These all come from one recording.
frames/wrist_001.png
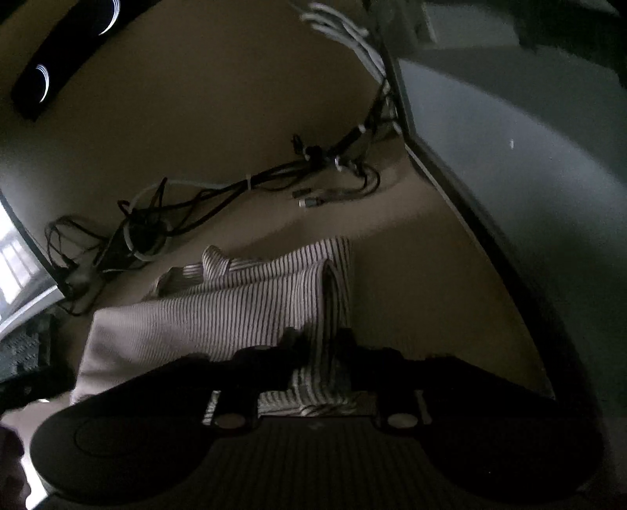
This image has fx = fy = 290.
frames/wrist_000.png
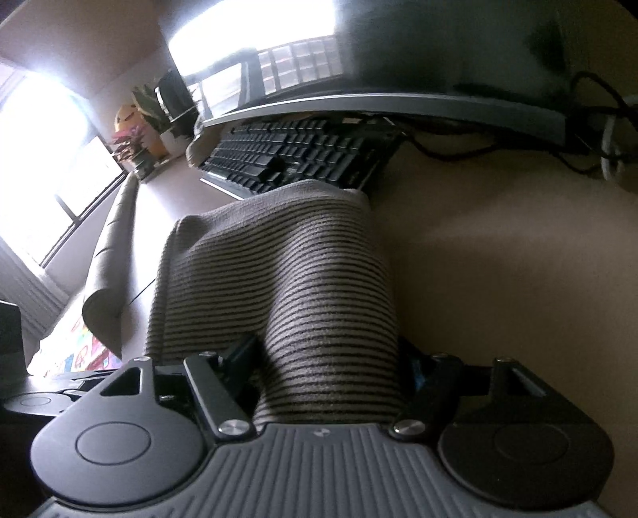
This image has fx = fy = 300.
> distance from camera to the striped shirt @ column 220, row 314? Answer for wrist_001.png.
7.0 inches.
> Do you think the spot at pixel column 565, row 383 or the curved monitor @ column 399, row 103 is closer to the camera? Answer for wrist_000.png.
The spot at pixel column 565, row 383.
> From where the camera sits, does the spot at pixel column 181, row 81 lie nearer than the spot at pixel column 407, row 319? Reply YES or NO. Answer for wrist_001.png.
NO.
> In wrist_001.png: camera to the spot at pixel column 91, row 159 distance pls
11.7 inches.
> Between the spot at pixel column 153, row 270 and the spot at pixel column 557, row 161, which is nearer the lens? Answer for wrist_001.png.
The spot at pixel column 557, row 161.
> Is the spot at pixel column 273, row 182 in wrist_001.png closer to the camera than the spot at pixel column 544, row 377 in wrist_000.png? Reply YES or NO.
NO.
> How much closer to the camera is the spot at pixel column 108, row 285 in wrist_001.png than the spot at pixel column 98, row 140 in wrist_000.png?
50.2 inches.
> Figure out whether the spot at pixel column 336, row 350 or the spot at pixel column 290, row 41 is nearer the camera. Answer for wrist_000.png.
The spot at pixel column 336, row 350.
